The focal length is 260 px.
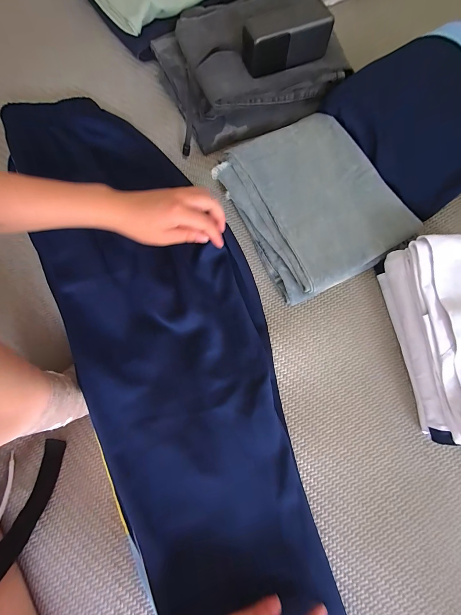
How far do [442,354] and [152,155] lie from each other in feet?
1.685

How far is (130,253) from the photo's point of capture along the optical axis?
386 mm

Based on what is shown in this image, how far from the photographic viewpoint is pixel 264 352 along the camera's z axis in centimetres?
36.2

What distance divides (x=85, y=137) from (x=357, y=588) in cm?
72.9

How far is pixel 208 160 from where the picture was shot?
1.499 feet

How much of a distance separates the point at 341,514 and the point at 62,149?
668 millimetres

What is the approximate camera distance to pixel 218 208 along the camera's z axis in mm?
330

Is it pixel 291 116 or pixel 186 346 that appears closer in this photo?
pixel 186 346

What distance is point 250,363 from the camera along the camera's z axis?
1.180 ft

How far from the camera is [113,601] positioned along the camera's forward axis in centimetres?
31.7

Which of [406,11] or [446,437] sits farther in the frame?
[406,11]

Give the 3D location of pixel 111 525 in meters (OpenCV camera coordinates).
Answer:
(-0.152, 0.278, 0.339)

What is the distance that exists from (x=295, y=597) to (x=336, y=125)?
633 mm

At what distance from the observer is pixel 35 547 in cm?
34.0

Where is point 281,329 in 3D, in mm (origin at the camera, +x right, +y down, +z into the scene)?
(76, 33, 391)

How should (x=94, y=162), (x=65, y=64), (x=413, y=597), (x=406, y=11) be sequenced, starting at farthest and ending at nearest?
(x=65, y=64)
(x=406, y=11)
(x=94, y=162)
(x=413, y=597)

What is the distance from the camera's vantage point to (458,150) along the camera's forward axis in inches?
15.98

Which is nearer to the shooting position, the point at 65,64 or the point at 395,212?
the point at 395,212

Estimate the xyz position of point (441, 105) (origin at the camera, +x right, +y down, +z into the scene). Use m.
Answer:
(0.329, -0.314, 0.412)

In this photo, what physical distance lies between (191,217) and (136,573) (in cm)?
43.5

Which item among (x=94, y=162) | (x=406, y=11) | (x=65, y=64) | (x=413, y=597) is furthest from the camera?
(x=65, y=64)

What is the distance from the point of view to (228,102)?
41.5cm

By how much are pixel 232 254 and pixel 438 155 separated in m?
0.355
